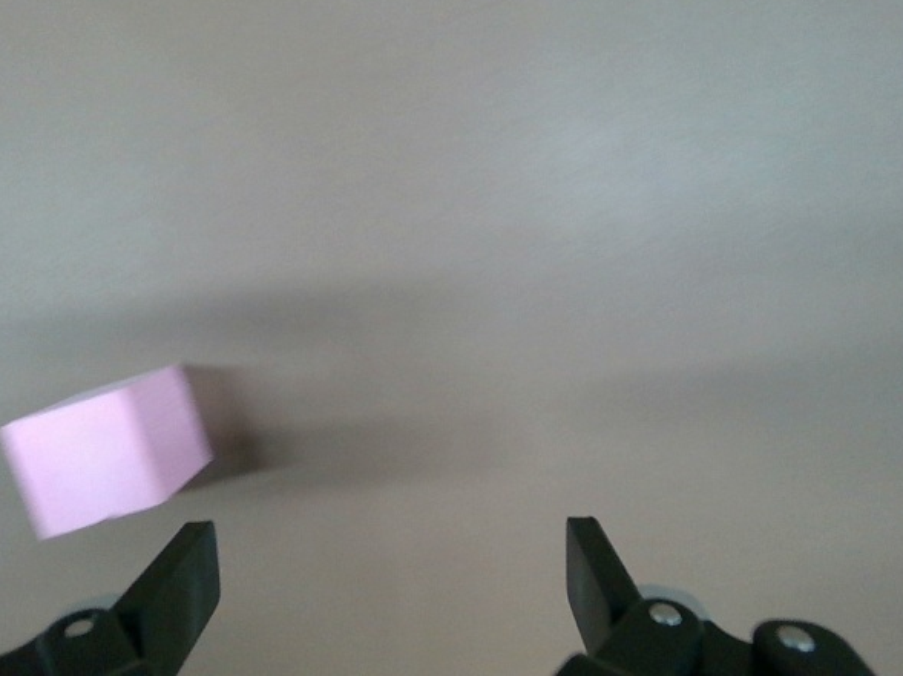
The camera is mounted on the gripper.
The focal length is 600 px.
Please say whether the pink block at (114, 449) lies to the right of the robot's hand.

No.

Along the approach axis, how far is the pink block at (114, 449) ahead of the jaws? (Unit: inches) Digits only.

5

